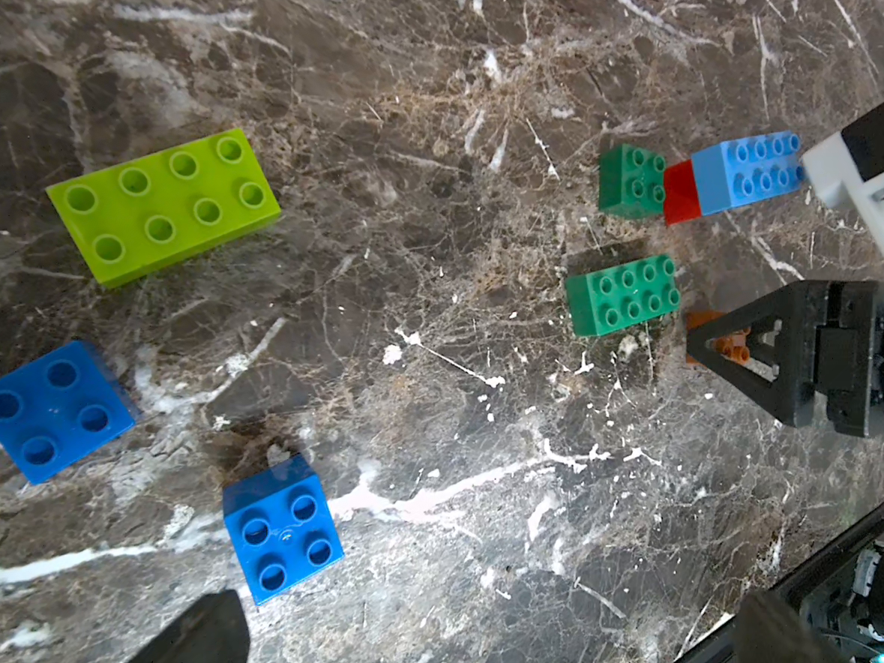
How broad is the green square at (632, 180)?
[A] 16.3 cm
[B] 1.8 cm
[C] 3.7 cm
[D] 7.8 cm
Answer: [C]
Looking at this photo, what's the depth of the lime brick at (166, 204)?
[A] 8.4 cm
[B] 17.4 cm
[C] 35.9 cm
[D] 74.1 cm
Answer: [B]
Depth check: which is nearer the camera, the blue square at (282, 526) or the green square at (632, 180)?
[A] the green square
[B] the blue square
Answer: [B]
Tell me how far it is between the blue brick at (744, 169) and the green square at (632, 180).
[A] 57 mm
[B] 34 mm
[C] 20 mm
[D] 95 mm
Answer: [A]
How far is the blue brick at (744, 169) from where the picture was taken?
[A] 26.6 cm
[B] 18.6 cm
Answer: [A]
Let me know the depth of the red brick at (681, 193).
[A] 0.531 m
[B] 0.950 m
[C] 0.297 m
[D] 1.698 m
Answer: [C]
